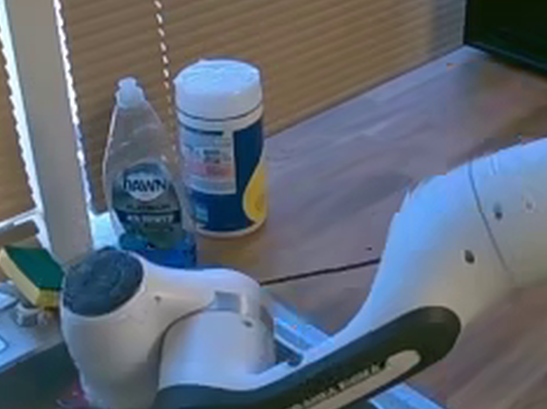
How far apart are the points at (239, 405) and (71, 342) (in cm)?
16.4
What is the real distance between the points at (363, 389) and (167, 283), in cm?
18.2
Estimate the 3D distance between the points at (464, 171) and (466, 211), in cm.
3.5
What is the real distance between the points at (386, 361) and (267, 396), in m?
0.093
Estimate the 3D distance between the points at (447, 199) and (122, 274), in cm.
26.7
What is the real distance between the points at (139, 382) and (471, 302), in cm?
29.5
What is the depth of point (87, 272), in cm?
76.6
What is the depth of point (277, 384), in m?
0.699
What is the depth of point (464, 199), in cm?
68.9
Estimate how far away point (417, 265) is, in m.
0.688
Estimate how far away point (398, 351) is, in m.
0.686
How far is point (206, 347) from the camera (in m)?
0.741
